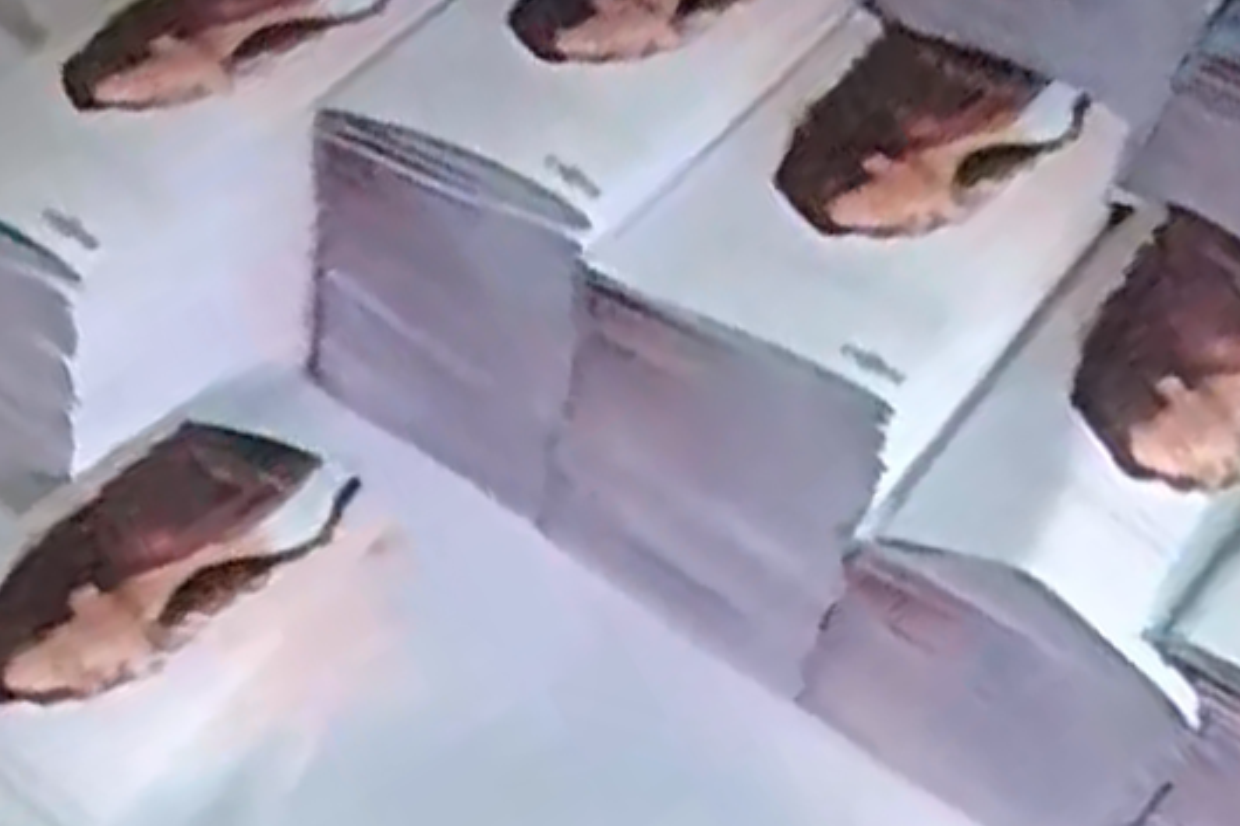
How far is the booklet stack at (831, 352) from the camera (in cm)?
59.7
